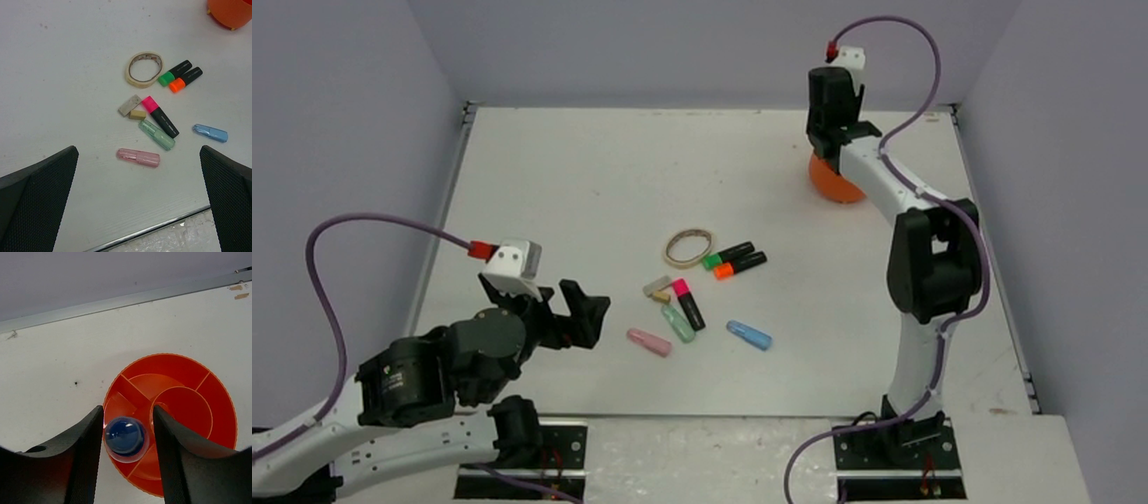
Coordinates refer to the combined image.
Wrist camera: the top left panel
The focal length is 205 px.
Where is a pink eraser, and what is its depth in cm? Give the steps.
Location: (138, 156)
Edge pixels: (116, 153), (160, 161)
Size in pixels = sqrt((160 - 116)**2 + (161 - 153)**2) = 45 px
Real size ~ 8.8 cm
Depth = focal length * real size / size in pixels = 205 * 8.8 / 45 = 40.1 cm
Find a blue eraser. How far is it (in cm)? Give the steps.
Location: (210, 133)
Edge pixels: (192, 126), (227, 138)
Size in pixels = sqrt((227 - 192)**2 + (138 - 126)**2) = 37 px
Real size ~ 8.5 cm
Depth = focal length * real size / size in pixels = 205 * 8.5 / 37 = 47.1 cm
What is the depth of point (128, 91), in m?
0.45
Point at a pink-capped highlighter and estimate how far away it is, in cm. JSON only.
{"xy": [159, 116], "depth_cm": 43.5}
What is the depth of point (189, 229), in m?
0.38
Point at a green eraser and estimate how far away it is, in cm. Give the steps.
Location: (156, 135)
Edge pixels: (140, 121), (172, 147)
Size in pixels = sqrt((172 - 140)**2 + (147 - 121)**2) = 41 px
Real size ~ 8.5 cm
Depth = focal length * real size / size in pixels = 205 * 8.5 / 41 = 42.5 cm
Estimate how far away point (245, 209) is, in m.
0.08
